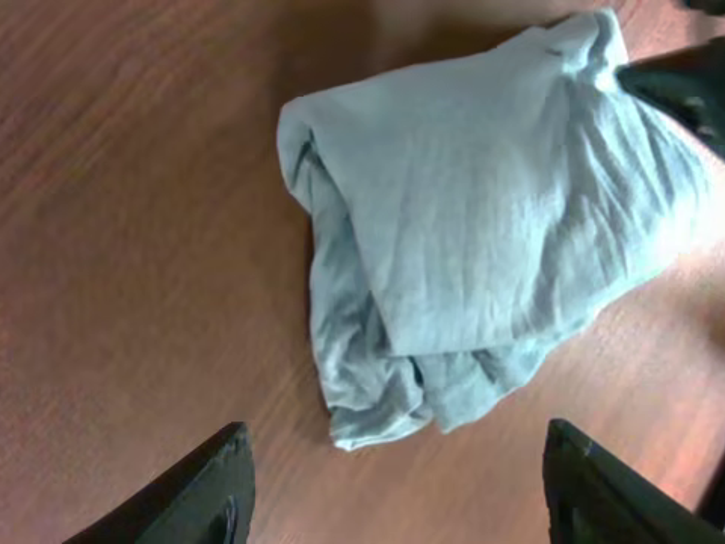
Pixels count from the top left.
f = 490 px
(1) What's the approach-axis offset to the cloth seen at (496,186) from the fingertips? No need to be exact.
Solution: approximately 0.18 m
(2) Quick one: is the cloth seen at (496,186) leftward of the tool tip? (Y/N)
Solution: N
